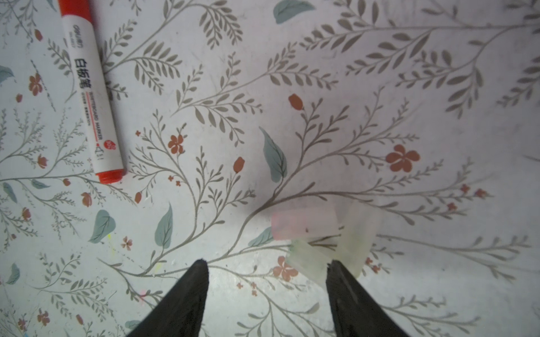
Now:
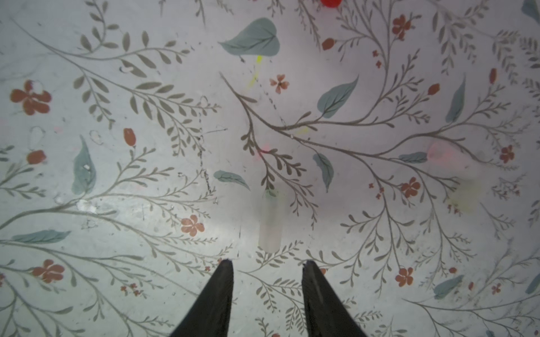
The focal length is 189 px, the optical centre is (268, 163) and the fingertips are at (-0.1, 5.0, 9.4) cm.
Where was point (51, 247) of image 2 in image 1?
out of view
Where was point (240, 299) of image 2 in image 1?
out of view
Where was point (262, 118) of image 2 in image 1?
[130, 272]
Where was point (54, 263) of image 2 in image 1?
out of view
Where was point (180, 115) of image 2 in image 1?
[93, 295]
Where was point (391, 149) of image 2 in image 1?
[236, 242]
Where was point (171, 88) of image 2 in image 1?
[82, 281]
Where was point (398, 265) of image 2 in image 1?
out of view
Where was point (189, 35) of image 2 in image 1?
[76, 246]
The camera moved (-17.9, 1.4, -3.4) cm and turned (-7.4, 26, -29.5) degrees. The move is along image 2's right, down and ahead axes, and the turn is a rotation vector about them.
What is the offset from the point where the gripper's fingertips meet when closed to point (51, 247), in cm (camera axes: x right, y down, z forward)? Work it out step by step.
Same point in image 1: out of view, so can't triangulate
Depth by eye ≈ 11.3 cm
Right of the camera ≈ -13.0 cm
Down from the camera ≈ 4.7 cm
From the fingertips = (right, down, depth) − fingertips = (-13.0, 4.7, 11.3) − (-0.1, 5.0, 9.4) = (-12.9, -0.3, 1.9) cm
Between the fingers? no
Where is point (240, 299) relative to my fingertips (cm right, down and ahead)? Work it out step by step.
Same point in image 1: out of view, so can't triangulate
Depth by eye ≈ 14.0 cm
Right of the camera ≈ -2.0 cm
Down from the camera ≈ 9.4 cm
From the fingertips = (right, down, depth) − fingertips = (-2.0, 9.4, 14.0) − (-0.1, 5.0, 9.4) = (-1.9, 4.4, 4.6) cm
Between the fingers? no
